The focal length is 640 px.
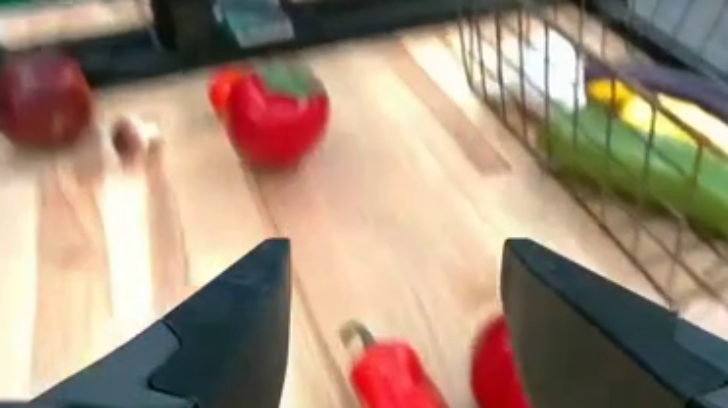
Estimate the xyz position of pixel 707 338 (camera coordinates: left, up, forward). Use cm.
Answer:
(-3.9, -1.5, 7.4)

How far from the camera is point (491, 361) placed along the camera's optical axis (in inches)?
10.51

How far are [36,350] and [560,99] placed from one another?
359 millimetres

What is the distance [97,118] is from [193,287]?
196 mm

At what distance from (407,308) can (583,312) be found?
0.885 ft

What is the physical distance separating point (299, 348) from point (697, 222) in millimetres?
246

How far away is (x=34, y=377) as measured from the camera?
319 millimetres

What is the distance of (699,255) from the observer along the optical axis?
0.38 meters

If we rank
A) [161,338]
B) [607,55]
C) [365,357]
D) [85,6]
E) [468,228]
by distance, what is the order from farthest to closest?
[85,6] → [607,55] → [468,228] → [365,357] → [161,338]

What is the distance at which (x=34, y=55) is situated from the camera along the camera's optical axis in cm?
43.2

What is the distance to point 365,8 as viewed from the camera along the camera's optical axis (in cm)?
57.8

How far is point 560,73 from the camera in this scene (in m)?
0.45

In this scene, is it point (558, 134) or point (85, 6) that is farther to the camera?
point (85, 6)

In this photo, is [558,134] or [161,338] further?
[558,134]

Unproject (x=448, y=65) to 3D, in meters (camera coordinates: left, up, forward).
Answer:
(-0.070, 0.116, 0.532)

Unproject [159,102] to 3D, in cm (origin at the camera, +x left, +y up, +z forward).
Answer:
(16.0, 8.0, 49.5)

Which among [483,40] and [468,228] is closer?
[468,228]

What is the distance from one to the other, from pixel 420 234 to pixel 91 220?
206 mm

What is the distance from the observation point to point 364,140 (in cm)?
46.0

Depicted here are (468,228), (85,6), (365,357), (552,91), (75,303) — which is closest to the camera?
(365,357)

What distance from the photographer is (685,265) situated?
0.37m

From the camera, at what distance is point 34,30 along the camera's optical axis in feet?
1.90

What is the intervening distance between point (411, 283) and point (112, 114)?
0.28 meters
